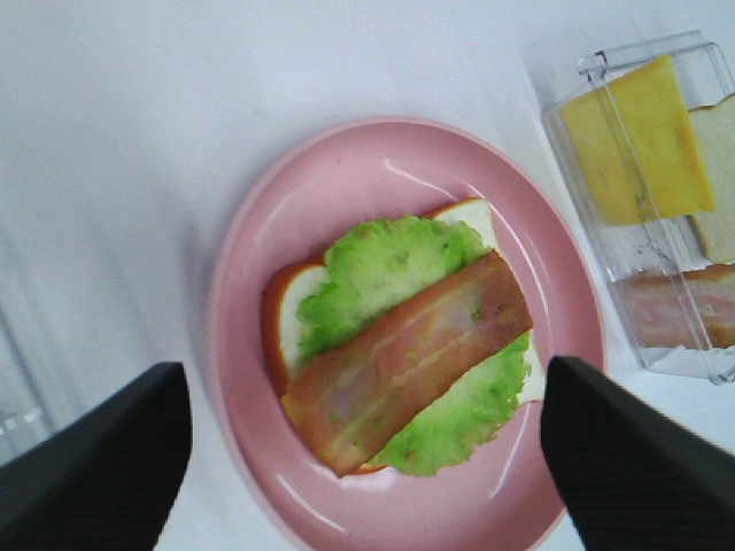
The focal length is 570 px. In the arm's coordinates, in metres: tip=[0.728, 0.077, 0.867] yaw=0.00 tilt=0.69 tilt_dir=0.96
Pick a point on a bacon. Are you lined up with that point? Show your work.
Bacon: at (361, 390)
Going straight down, the gripper lands at: (232, 378)
Error right in the image ≈ 0.050 m
Error up in the image ≈ -0.004 m
Image right, in the arm's axes = (cos(yaw), sin(yaw)) = (cos(0.00), sin(0.00)) = (1.000, 0.000)
Image up, in the arm's axes = (-sin(yaw), cos(yaw)) = (0.000, 1.000)
Move = error right × image right + error up × image up = 0.050 × (1.000, 0.000) + (-0.004) × (0.000, 1.000) = (0.050, -0.004) m
Target = tip + move = (0.728, 0.077) + (0.050, -0.004) = (0.778, 0.073) m
Length of the move = √(0.050² + (-0.004)²) = 0.050 m
Lined up (within 0.02 m)? 0.050 ≥ 0.02, so no
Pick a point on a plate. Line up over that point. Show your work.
Plate: at (365, 169)
Going straight down, the gripper lands at: (232, 378)
Error right in the image ≈ 0.063 m
Error up in the image ≈ 0.100 m
Image right, in the arm's axes = (cos(yaw), sin(yaw)) = (cos(0.00), sin(0.00)) = (1.000, 0.000)
Image up, in the arm's axes = (-sin(yaw), cos(yaw)) = (0.000, 1.000)
Move = error right × image right + error up × image up = 0.063 × (1.000, 0.000) + 0.100 × (0.000, 1.000) = (0.063, 0.100) m
Target = tip + move = (0.728, 0.077) + (0.063, 0.100) = (0.791, 0.177) m
Length of the move = √(0.063² + 0.100²) = 0.118 m
Already lined up (within 0.02 m)? 0.118 ≥ 0.02, so no
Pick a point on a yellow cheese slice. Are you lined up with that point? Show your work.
Yellow cheese slice: at (649, 102)
Going straight down, the gripper lands at: (232, 378)
Error right in the image ≈ 0.199 m
Error up in the image ≈ 0.141 m
Image right, in the arm's axes = (cos(yaw), sin(yaw)) = (cos(0.00), sin(0.00)) = (1.000, 0.000)
Image up, in the arm's axes = (-sin(yaw), cos(yaw)) = (0.000, 1.000)
Move = error right × image right + error up × image up = 0.199 × (1.000, 0.000) + 0.141 × (0.000, 1.000) = (0.199, 0.141) m
Target = tip + move = (0.728, 0.077) + (0.199, 0.141) = (0.927, 0.218) m
Length of the move = √(0.199² + 0.141²) = 0.244 m
Lined up (within 0.02 m)? 0.244 ≥ 0.02, so no
